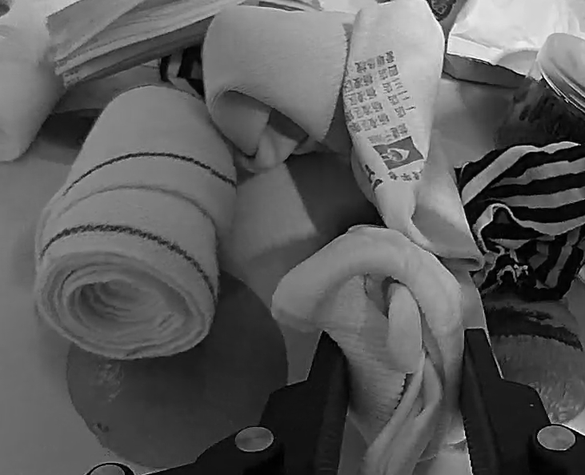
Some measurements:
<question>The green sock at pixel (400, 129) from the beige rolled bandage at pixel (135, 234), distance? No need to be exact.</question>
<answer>0.09 metres</answer>
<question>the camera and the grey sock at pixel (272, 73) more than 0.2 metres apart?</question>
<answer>Nope</answer>
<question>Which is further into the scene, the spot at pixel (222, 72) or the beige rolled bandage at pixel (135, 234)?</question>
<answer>The spot at pixel (222, 72)</answer>
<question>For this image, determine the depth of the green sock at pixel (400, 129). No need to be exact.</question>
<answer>0.15 metres</answer>
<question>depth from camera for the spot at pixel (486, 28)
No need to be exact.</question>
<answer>0.23 metres</answer>
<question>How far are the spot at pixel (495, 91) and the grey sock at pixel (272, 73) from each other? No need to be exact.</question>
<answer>0.18 metres</answer>
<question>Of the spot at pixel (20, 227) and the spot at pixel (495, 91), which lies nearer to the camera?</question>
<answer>The spot at pixel (20, 227)</answer>
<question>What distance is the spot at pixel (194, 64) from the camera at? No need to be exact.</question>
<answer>0.18 metres</answer>
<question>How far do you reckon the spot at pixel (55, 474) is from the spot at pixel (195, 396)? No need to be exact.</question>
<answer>0.05 metres</answer>
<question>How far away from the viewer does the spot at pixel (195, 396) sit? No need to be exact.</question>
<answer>0.13 metres</answer>
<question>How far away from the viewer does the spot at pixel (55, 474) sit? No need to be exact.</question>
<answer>0.11 metres</answer>
